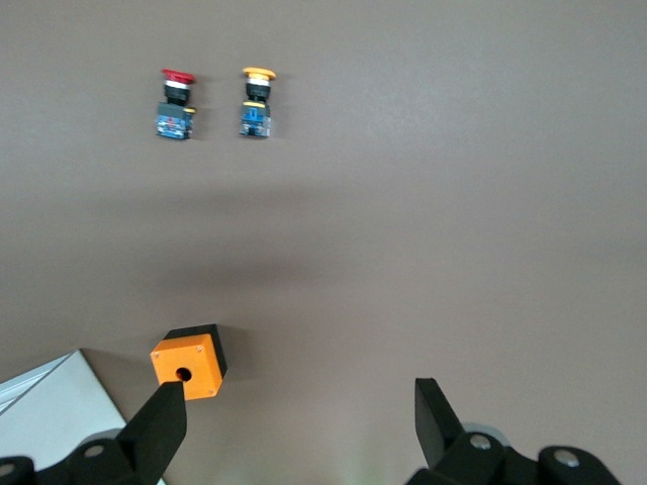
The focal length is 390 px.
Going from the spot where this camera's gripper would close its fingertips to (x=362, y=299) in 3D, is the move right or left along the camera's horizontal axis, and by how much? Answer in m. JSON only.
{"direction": "right", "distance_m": 0.062}

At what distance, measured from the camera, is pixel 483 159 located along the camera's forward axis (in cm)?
50.4

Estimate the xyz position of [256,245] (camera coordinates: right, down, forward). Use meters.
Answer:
(-0.095, 0.001, 0.534)

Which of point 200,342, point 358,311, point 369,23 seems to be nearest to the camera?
point 369,23

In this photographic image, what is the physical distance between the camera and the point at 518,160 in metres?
0.504

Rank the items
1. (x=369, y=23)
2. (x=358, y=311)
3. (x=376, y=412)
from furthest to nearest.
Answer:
(x=376, y=412) > (x=358, y=311) > (x=369, y=23)

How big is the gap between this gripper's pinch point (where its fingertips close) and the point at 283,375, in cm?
44.6

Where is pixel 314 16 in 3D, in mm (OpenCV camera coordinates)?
(-13, -272, 464)

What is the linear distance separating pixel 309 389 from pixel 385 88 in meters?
0.438

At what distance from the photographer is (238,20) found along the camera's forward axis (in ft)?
1.527

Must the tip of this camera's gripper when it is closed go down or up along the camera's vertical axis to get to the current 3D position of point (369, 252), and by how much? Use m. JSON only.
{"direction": "up", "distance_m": 0.049}

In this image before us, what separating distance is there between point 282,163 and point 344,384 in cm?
33.7

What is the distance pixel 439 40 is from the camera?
470 mm

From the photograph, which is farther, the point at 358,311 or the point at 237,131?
the point at 358,311

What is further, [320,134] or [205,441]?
[205,441]

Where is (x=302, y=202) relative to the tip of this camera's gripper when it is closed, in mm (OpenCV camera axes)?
(-20, -115, 356)

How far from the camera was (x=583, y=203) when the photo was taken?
0.517 meters

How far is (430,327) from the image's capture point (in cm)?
56.3

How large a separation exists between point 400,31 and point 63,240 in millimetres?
522

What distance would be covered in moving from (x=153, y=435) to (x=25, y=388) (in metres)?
0.546

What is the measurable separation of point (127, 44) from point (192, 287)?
0.319 metres

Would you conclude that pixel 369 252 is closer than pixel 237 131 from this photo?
No

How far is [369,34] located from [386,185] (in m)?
0.183

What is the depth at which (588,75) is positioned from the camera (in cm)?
47.8

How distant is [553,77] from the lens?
47.9cm

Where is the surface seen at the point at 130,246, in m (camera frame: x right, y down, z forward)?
(-0.269, 0.003, 0.536)

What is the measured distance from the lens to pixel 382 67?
47.7 centimetres
